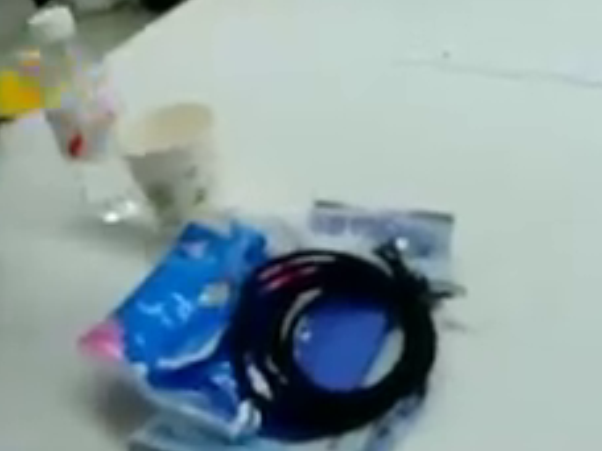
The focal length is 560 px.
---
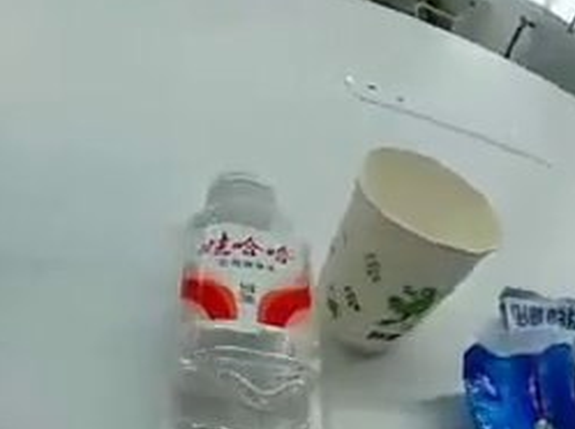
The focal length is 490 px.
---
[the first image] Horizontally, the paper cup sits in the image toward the left.
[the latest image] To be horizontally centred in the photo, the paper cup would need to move left.
